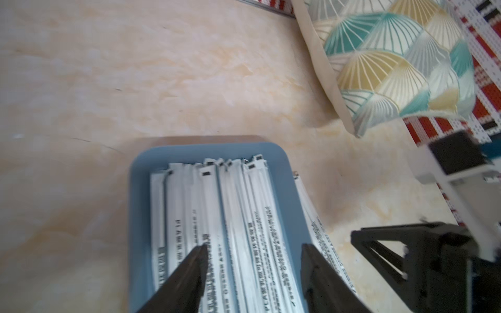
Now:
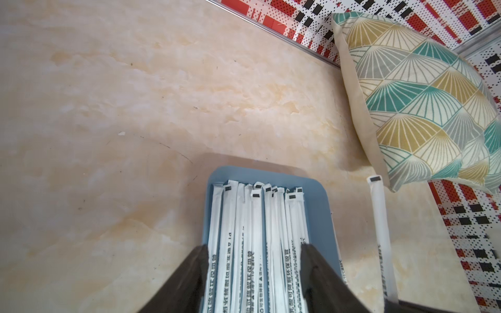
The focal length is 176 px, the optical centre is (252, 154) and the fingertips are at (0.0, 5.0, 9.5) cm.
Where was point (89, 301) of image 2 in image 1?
out of view
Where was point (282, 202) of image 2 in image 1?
[241, 174]
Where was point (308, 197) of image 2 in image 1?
[270, 163]
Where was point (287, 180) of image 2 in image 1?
[242, 150]
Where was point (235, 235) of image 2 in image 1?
[185, 221]
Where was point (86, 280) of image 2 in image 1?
out of view
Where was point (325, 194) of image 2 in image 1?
[286, 157]
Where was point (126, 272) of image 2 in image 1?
[50, 291]
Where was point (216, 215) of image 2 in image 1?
[158, 204]
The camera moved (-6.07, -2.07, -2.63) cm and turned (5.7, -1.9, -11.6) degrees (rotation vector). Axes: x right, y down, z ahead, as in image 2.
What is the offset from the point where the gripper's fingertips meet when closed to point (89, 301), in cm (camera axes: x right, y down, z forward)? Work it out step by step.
Same point in image 1: out of view, so can't triangulate
Depth by eye: about 14.9 cm
Right of the camera: about -13.8 cm
Down from the camera: about 11.7 cm
From the fingertips = (right, down, depth) - fingertips = (-13.8, 11.7, 14.9) - (0.0, 5.0, 9.5) = (-13.8, 6.7, 5.4) cm
Between the fingers? no
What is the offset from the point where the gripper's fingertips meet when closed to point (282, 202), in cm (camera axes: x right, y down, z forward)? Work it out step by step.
Same point in image 1: (241, 174)
Lens distortion: small
Without the rotation = (241, 174) rotated by (-5.7, 1.9, 11.6) degrees = (241, 190)
Parallax in x = 241 - 282 = -41 px
Pixels from centre = 241 - 252 = -11 px
Depth = (focal length * move right - pixels from centre * move ahead) / parallax = (176 * (-6.07) - (-11) * (-2.63)) / (-41) = (-1068.32 - 28.93) / (-41) = -1097.25 / (-41) = 26.8 cm
Right of the camera: about 4.7 cm
Down from the camera: about 6.8 cm
From the fingertips = (right, down, depth) - fingertips = (4.7, 6.8, 26.8) - (0.0, 5.0, 9.5) = (4.7, 1.8, 17.3) cm
Between the fingers? no
